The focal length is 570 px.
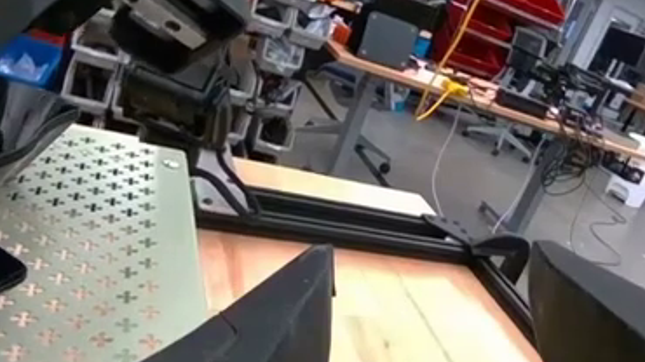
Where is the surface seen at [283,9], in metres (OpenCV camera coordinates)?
(-0.136, -0.616, 2.017)

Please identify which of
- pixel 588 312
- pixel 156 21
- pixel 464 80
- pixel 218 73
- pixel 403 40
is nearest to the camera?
pixel 588 312

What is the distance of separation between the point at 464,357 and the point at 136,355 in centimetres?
36.9

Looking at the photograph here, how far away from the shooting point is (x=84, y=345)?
0.197m

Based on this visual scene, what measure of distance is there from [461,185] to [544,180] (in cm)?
64.8

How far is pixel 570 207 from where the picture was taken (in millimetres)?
3701

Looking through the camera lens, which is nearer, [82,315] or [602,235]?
[82,315]

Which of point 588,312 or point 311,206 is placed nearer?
point 588,312

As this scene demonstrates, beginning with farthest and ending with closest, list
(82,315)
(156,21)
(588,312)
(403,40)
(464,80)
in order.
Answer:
1. (464,80)
2. (403,40)
3. (156,21)
4. (82,315)
5. (588,312)

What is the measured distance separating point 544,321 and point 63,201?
234mm

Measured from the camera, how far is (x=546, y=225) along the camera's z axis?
324.5 centimetres

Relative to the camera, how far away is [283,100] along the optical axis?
7.203 feet

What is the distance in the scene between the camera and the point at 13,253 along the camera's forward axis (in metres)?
0.226

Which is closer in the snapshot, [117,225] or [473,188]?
[117,225]

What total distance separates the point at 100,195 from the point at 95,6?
0.104m

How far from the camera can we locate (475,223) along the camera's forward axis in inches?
116.47

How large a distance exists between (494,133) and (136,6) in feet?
16.091

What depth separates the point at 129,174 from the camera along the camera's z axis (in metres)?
0.308

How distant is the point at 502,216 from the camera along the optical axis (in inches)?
124.76

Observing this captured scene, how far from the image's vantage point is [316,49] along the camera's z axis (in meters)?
2.153

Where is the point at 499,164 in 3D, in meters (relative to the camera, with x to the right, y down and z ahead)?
(1.349, -0.125, 4.162)

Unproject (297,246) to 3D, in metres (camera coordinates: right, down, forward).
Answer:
(-0.024, 0.066, 0.578)

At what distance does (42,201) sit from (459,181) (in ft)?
11.145
